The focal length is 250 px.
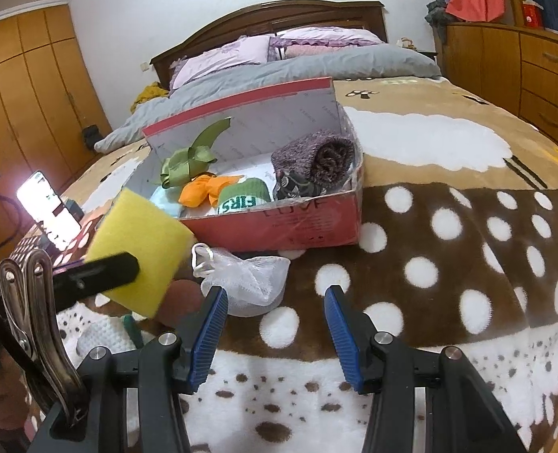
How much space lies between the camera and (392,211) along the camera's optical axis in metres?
0.19

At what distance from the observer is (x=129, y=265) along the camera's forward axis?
12.1 cm

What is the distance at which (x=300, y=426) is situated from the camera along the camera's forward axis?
10.1cm

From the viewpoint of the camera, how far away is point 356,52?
0.75 meters

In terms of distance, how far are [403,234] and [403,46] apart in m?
2.07

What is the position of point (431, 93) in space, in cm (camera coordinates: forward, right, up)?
(48.5, 39.9, 34.9)

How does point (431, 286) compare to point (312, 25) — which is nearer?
point (431, 286)

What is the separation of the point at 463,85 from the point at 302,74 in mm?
1405

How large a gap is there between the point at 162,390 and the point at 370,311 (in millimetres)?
124

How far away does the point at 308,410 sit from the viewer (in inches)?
4.19

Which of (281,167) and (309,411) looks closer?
(309,411)

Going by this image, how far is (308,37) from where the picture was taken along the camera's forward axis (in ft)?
3.82

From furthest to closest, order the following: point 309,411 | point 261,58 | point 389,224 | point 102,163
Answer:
1. point 261,58
2. point 102,163
3. point 389,224
4. point 309,411

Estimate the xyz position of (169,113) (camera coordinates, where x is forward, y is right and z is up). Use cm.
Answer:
(92.7, -47.9, 49.9)

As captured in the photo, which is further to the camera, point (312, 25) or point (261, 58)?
point (312, 25)

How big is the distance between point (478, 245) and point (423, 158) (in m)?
0.14

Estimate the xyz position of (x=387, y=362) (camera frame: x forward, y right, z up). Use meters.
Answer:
(0.062, 0.034, -0.042)

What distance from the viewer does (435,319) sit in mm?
118

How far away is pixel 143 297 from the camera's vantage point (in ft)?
0.42

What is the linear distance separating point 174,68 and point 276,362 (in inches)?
95.03

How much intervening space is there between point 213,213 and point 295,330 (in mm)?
158

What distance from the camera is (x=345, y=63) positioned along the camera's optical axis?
74.6cm

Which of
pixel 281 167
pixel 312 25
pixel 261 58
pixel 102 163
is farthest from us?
pixel 312 25
